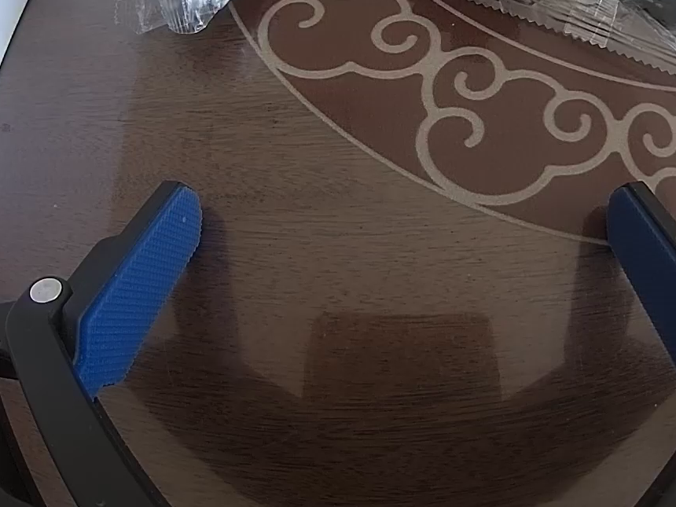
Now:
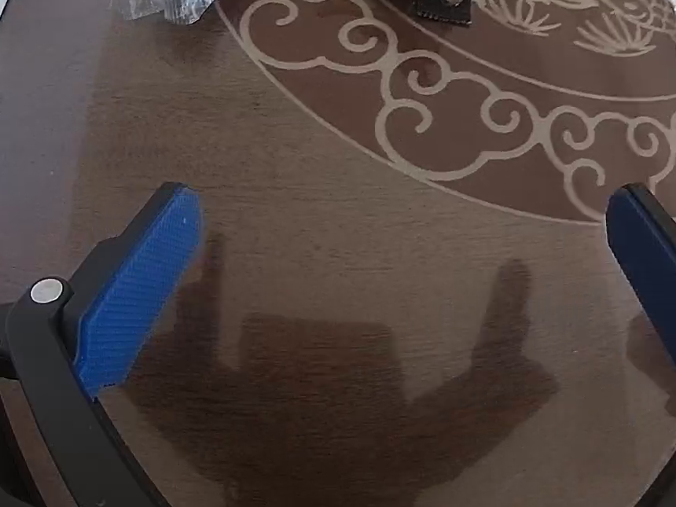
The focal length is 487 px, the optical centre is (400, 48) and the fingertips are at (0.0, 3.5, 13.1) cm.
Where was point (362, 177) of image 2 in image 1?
[400, 204]
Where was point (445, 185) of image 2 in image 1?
[501, 211]
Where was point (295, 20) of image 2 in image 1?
[321, 21]
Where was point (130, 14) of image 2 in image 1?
[139, 28]
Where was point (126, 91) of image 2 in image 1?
[134, 113]
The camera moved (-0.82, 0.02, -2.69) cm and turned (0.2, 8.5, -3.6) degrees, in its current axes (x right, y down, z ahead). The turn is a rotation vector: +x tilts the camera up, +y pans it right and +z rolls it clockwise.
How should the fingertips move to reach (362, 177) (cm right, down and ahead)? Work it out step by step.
Same point in image 1: (400, 204)
Lens distortion: small
With the camera's turn undone = (400, 204) rotated by (-0.2, -8.5, 3.6) degrees = (317, 205)
Parallax in x = 317 − 362 = -45 px
Pixels from centre = 317 − 400 = -83 px
Depth = (focal length × move right − pixels from centre × move ahead) / parallax = (487 × (-0.82) − (-83) × (-2.69)) / (-45) = (-399.34 − 223.27) / (-45) = -622.61 / (-45) = 13.8 cm
Right of the camera = (x − centre x) × depth / focal length = (362 − 400) × 13.8 / 487 = -1.1 cm
Down from the camera = (y − centre y) × depth / focal length = (177 − 48) × 13.8 / 487 = 3.7 cm
Offset = (right, down, depth) − fingertips = (-1.1, 3.7, 13.8) − (0.0, 3.5, 13.1) = (-1.1, 0.2, 0.7) cm
Would the fingertips close on that exact spot? maybe
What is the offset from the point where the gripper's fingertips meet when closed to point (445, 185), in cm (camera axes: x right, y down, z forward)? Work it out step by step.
Same point in image 1: (501, 211)
Lens distortion: too large to triangulate
Estimated depth ≈ 14.3 cm
Right of the camera ≈ 1.4 cm
Down from the camera ≈ 4.2 cm
Offset = (right, down, depth) − fingertips = (1.4, 4.2, 14.3) − (0.0, 3.5, 13.1) = (1.4, 0.7, 1.2) cm
Would the fingertips close on that exact spot? maybe
